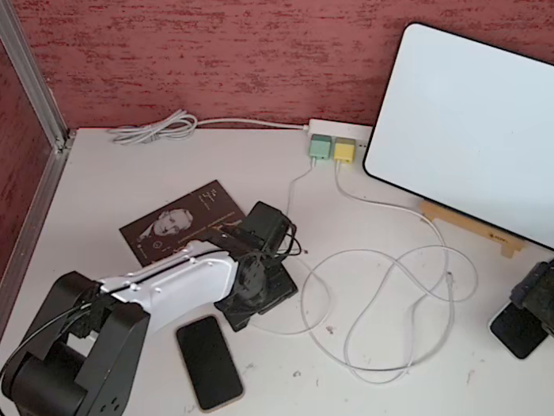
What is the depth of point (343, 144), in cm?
118.2
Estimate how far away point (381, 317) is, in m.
0.959
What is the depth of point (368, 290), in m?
0.996
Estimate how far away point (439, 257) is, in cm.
104.5
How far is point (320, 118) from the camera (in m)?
1.227
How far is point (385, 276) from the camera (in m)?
1.012
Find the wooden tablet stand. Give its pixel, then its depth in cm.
(511, 244), 101.1 cm
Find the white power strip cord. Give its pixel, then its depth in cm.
(176, 125), 122.0 cm
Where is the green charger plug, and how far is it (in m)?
(320, 145), 1.182 m
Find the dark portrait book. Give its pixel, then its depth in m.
(209, 209), 1.089 m
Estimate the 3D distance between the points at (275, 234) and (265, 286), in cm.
8.5
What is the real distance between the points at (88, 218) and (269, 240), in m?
0.474
